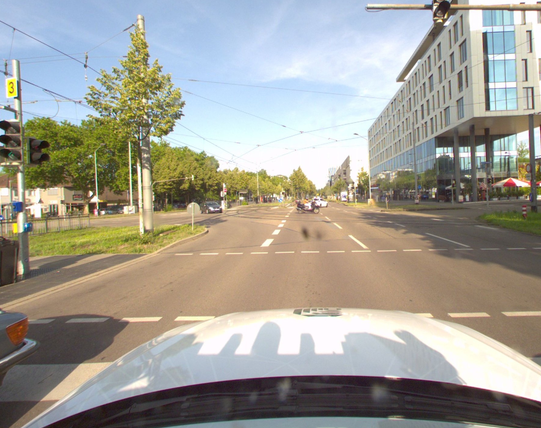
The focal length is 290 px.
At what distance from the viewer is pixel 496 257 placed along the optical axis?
638cm

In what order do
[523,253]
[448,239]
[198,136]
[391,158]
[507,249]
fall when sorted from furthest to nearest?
[391,158]
[198,136]
[448,239]
[507,249]
[523,253]

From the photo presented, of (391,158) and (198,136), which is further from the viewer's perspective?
(391,158)

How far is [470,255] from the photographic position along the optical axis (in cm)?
666

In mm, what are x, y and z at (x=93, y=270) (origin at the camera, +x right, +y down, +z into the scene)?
(-3817, 1197, 7261)

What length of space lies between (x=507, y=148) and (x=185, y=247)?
5366 centimetres

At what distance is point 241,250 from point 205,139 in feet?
59.7

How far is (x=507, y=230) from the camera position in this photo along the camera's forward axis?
10.1 metres

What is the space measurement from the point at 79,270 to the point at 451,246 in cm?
939

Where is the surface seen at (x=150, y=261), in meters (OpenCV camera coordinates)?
(-2.91, 1.14, 7.93)

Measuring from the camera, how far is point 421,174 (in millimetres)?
51369

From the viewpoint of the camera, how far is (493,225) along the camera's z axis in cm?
1182

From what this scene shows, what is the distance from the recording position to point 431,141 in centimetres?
4577

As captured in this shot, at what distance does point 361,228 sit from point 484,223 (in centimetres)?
613

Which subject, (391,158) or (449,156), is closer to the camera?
(449,156)

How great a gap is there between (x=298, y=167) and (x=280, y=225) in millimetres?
59981

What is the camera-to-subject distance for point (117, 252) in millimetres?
9611

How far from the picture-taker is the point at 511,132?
41.6m

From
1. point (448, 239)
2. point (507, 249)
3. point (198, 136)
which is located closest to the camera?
point (507, 249)

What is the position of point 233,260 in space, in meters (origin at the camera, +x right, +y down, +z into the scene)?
(-0.84, 1.11, 7.40)

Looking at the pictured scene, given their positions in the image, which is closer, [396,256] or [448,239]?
[396,256]

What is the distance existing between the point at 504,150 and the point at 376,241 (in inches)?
1937

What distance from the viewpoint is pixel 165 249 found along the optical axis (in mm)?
9473
